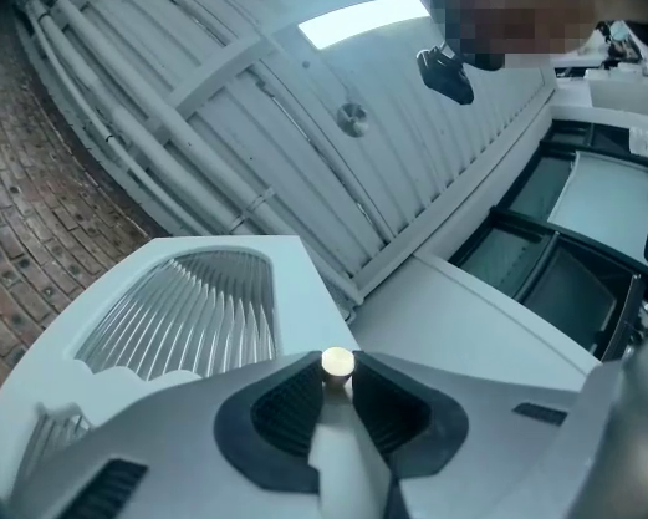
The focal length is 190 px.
Input: Distance from camera to pixel (209,122): does it exceed 200 centimetres?
Output: no
Input: Please report the distance between the lens and pixel (498,179). Give it in cm. Roughly is fine. Say it as you would aloud.
Output: one hundred forty centimetres
Input: Between pixel (209,122) and pixel (336,189), what's the distance? Give it in cm. Roughly is fine. Say it as you would aloud.
Output: ninety-nine centimetres
Input: Does pixel (336,189) appear closer to the camera than pixel (325,136) in this picture?
Output: no
